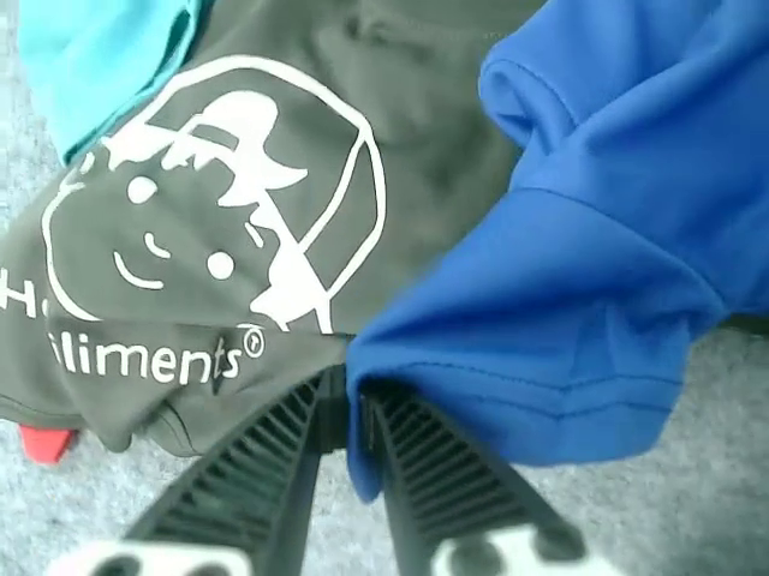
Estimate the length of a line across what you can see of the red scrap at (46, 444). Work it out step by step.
Actual size: about 1.9 cm
Endpoints: (44, 464), (48, 429)
Apparent size = sqrt((48 - 44)^2 + (464 - 429)^2) = 35 px
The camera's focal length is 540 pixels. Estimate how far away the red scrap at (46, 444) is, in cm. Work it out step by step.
Depth = focal length * actual size / apparent size = 540 * 1.9 / 35 = 29.3 cm
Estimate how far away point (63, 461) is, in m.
0.283
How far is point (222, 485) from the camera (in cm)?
9.0
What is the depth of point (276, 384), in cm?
21.7
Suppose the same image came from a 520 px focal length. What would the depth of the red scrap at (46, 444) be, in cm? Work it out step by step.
Depth = focal length * actual size / apparent size = 520 * 1.9 / 35 = 28.2 cm
